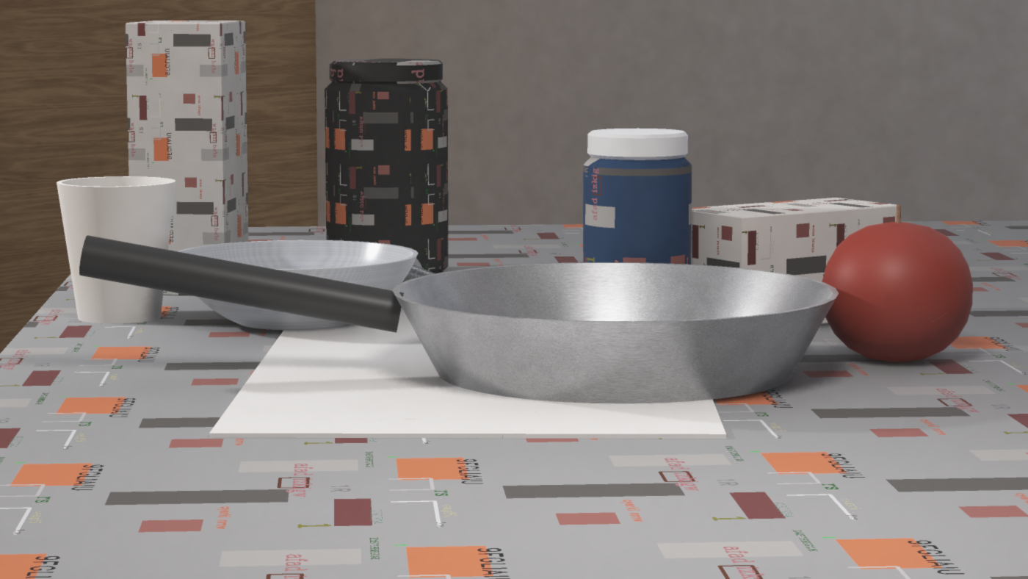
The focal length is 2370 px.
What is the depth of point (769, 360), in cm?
121.4
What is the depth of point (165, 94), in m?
1.586
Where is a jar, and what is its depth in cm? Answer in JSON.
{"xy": [637, 197], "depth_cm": 140.6}
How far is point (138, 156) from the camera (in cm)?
159.4
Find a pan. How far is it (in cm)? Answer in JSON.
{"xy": [539, 344], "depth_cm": 118.0}
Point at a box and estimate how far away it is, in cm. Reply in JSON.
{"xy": [191, 123], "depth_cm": 158.7}
